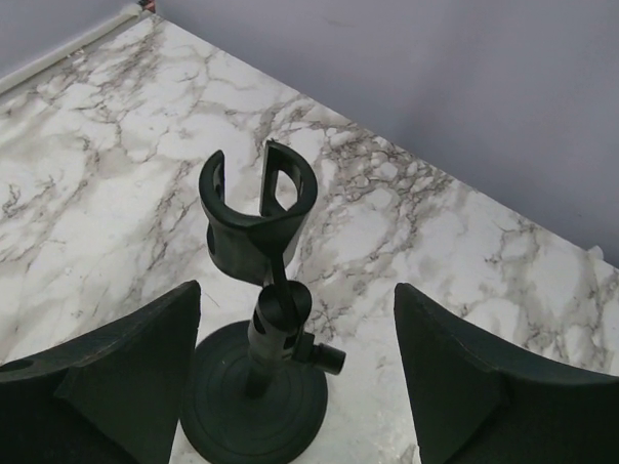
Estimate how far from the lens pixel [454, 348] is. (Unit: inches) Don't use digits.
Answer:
three inches
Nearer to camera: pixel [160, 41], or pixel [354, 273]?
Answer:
pixel [354, 273]
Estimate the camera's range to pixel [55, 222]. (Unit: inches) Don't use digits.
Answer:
fourteen inches
